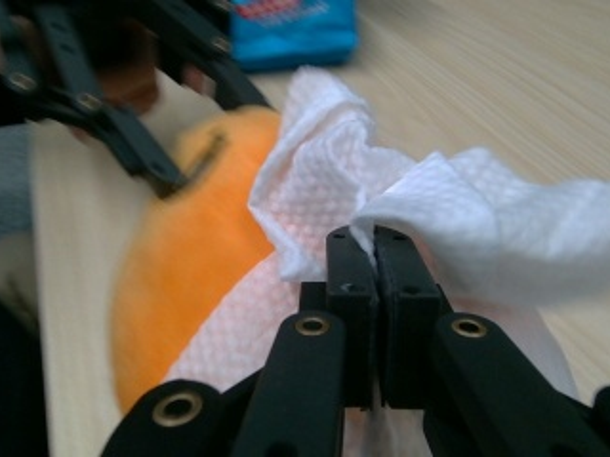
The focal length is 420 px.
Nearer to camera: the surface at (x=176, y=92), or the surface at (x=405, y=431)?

surface at (x=405, y=431)

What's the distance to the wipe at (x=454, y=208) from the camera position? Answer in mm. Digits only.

93

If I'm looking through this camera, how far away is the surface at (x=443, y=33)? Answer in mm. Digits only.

369

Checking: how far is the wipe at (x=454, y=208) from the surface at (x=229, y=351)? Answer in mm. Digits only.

60

